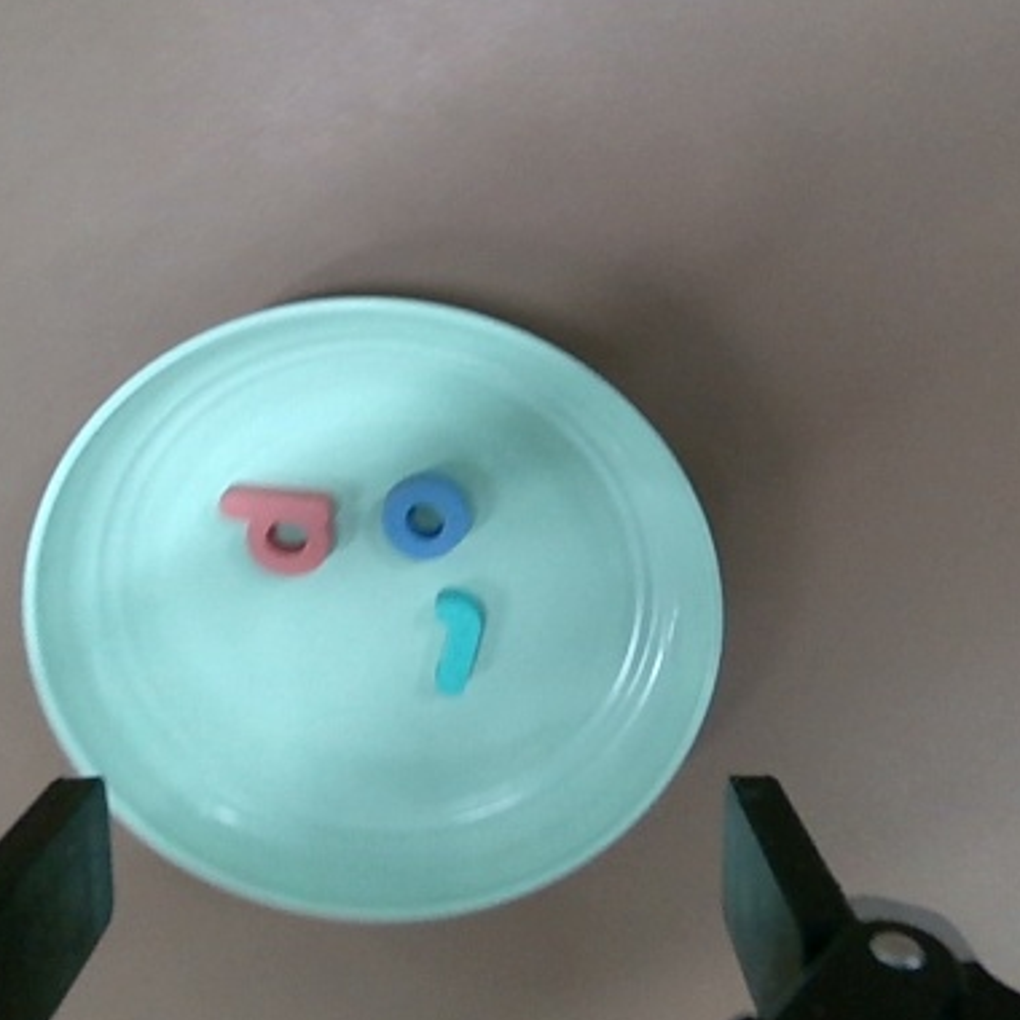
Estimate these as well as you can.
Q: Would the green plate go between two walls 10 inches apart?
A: Yep
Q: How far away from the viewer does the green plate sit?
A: 12.7 inches
